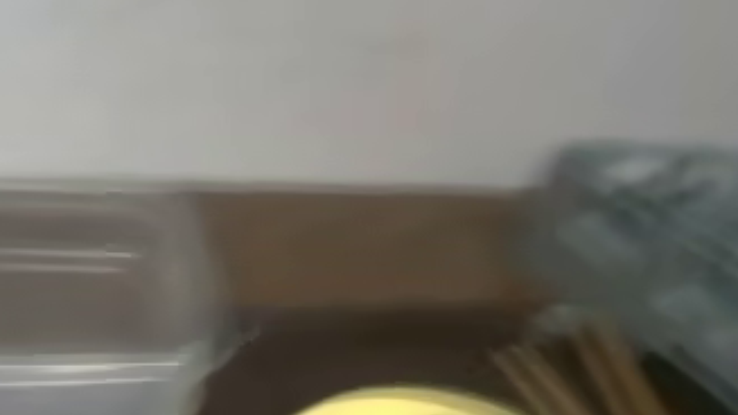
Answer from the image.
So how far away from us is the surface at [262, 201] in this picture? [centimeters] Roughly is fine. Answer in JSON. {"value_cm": 63}
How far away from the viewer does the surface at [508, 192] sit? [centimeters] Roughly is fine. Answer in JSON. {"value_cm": 77}
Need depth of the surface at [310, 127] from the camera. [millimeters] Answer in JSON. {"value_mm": 649}
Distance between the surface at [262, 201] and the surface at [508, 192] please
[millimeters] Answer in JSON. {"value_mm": 273}
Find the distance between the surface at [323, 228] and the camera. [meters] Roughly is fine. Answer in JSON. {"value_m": 0.61}
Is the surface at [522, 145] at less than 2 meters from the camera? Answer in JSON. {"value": true}
